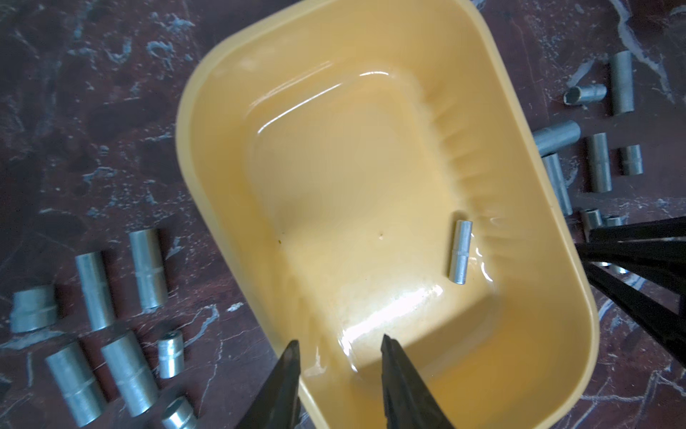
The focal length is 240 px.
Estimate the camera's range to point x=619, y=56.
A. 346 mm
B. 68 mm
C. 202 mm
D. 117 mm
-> C
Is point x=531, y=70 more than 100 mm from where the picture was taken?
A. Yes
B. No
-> A
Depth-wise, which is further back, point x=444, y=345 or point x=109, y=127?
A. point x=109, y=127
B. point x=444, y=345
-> B
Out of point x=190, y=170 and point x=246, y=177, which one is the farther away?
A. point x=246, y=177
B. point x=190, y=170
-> A
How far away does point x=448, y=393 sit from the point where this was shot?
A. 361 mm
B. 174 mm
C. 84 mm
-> B
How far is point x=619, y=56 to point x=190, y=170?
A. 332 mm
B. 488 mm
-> A
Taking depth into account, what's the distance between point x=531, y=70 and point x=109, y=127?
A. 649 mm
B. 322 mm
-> B
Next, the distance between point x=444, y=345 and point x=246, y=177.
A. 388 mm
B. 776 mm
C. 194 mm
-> C
